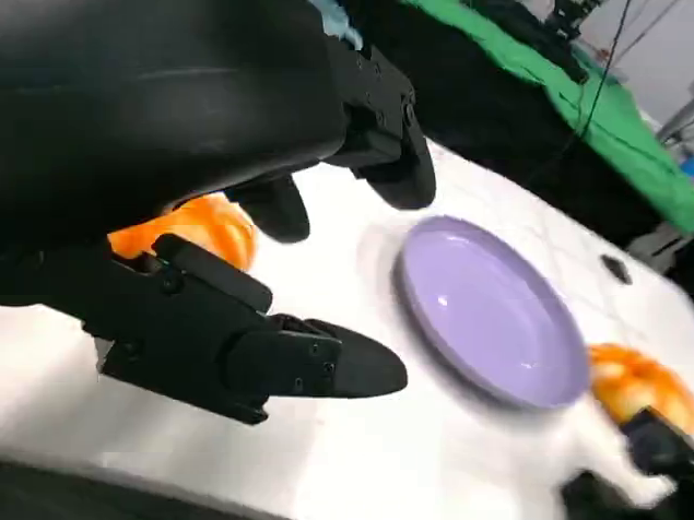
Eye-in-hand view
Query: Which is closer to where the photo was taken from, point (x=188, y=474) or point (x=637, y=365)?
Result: point (x=188, y=474)
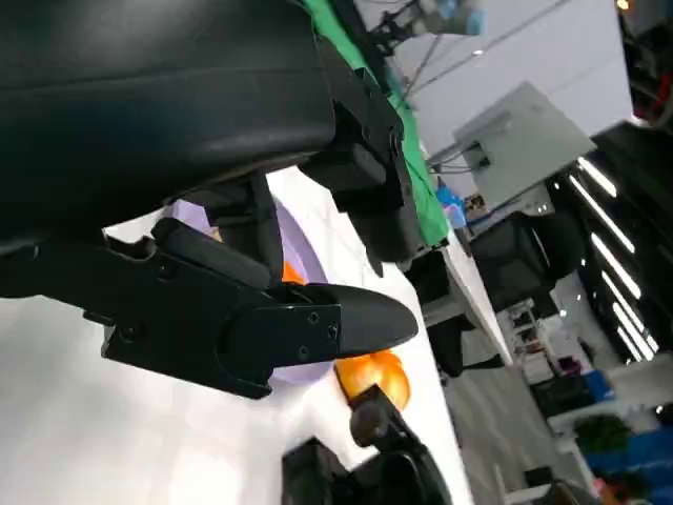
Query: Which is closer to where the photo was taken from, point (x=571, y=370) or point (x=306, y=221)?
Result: point (x=306, y=221)
